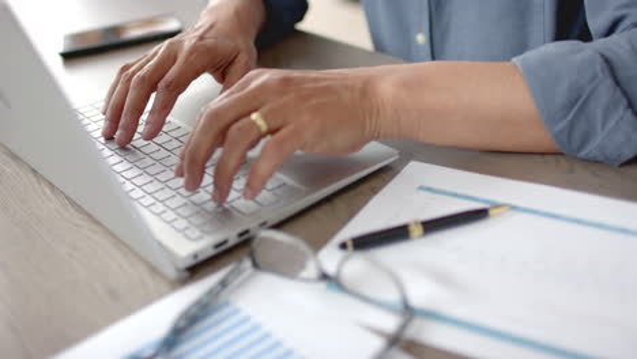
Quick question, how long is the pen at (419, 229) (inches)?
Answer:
It's about 5.1 in long.
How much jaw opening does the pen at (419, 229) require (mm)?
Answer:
I'd estimate 11 mm.
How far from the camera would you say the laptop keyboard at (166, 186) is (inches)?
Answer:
Close to 26.4 in.
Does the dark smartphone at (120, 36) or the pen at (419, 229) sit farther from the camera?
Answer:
The dark smartphone is more distant.
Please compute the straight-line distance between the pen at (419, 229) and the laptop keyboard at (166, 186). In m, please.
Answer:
I get 0.218 m.
